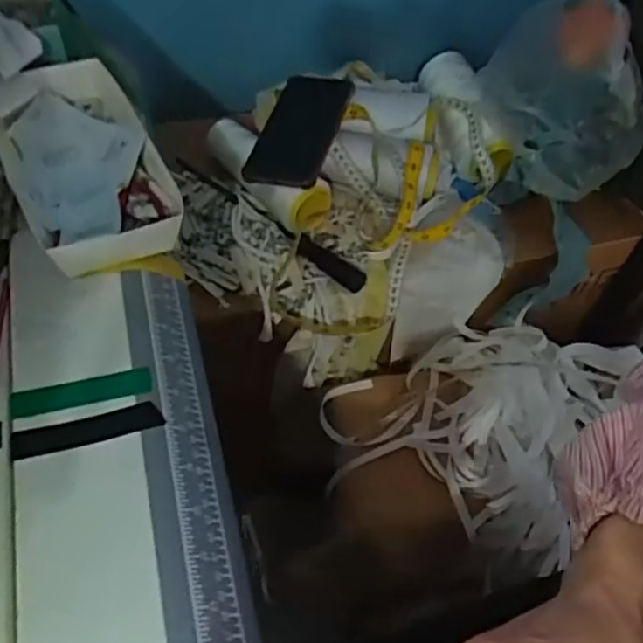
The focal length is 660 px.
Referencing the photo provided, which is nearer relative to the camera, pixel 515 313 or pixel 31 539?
pixel 31 539

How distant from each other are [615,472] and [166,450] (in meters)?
0.25

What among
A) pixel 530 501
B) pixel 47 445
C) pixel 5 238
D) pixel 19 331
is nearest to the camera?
pixel 47 445

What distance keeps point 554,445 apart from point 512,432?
0.145 feet

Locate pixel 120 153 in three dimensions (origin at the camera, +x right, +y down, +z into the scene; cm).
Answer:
(-14.6, -12.2, 49.2)

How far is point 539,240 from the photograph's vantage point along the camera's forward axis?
709mm

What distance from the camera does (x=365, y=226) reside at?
707 mm

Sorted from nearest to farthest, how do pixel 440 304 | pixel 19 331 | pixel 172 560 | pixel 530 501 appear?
1. pixel 172 560
2. pixel 19 331
3. pixel 530 501
4. pixel 440 304

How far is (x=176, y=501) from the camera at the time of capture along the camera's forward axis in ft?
1.12

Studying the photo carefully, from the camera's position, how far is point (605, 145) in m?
0.66

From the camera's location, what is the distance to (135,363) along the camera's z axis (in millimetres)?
391

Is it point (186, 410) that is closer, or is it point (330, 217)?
point (186, 410)

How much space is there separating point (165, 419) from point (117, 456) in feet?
0.11

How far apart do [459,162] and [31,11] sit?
454 mm

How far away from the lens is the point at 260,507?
1.02m

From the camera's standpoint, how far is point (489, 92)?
71.2 cm

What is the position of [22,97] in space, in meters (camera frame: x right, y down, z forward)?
(-0.224, -0.168, 0.510)

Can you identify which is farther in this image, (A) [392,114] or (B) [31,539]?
(A) [392,114]

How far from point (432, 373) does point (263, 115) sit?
1.213 feet

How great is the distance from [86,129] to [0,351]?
0.21 m

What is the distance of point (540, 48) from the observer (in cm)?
72.3

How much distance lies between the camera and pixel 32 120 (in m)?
0.51

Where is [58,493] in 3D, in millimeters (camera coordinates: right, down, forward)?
(-135, 88, 338)
